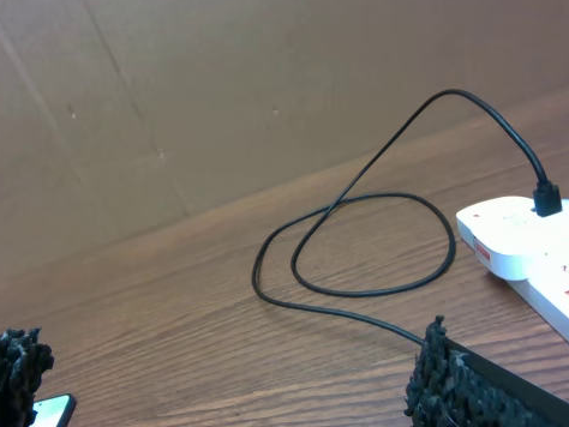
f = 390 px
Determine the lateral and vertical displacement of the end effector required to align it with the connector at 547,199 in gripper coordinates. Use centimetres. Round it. Right: 21 cm, then down: 3 cm.
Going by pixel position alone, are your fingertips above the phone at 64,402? Yes.
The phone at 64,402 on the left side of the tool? Yes.
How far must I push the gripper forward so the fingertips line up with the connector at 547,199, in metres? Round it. 0.17 m.
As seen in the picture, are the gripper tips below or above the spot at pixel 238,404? Above.
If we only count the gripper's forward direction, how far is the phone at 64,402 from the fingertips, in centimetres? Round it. 18 cm.
